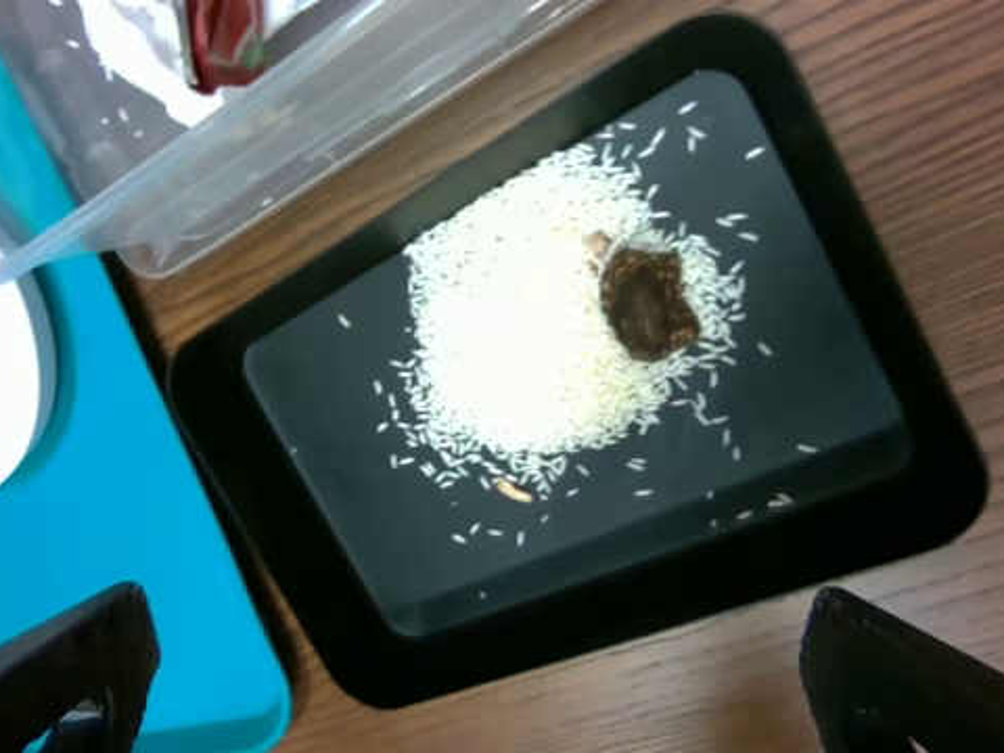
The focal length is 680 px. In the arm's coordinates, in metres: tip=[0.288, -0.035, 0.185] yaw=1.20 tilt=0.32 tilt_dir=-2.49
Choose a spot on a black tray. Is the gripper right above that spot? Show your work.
Black tray: at (431, 615)
Where the gripper would land: (608, 344)
Error right in the image ≈ -0.078 m
Error up in the image ≈ -0.142 m
Image right, in the arm's axes = (cos(yaw), sin(yaw)) = (cos(1.20), sin(1.20)) = (0.362, 0.932)
Image up, in the arm's axes = (-sin(yaw), cos(yaw)) = (-0.932, 0.362)
Move = error right * image right + error up * image up = -0.078 * (0.362, 0.932) + (-0.142) * (-0.932, 0.362) = (0.104, -0.124) m
Goal = tip + move = (0.288, -0.035) + (0.104, -0.124) = (0.392, -0.159) m
Length of the move = sqrt(0.104^2 + (-0.124)^2) = 0.162 m
Lined up (within 0.02 m)? 0.162 >= 0.02, so no
